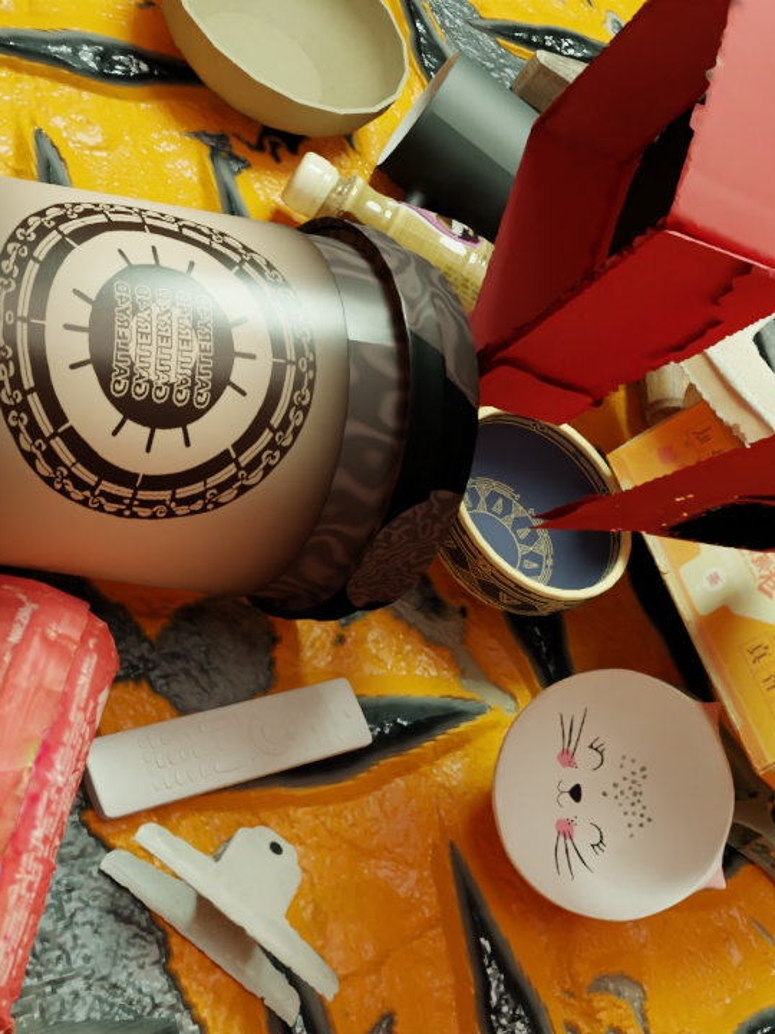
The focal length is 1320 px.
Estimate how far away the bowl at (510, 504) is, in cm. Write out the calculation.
Edges: (531, 419), (531, 615)
Physical size ≈ 10.2 cm
Apparent size = 615 - 419 = 196 px
Depth = focal length · physical size / apparent size = 1320 · 10.2 / 196 = 68.7 cm
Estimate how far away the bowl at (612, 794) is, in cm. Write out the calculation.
Edges: (612, 669), (612, 921)
Physical size ≈ 12.1 cm
Apparent size = 921 - 669 = 252 px
Depth = focal length · physical size / apparent size = 1320 · 12.1 / 252 = 63.4 cm
